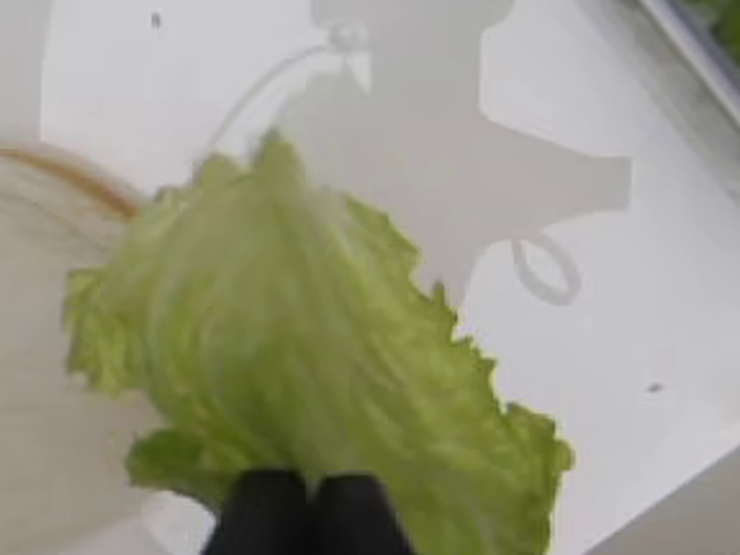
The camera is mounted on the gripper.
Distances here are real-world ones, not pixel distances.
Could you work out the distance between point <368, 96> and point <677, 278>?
7.3 cm.
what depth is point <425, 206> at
25.9 cm.
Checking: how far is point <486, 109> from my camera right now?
25.5 cm.
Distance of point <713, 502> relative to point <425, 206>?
8.4 cm.
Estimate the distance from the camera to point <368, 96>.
25.5 cm.
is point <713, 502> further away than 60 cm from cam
No.
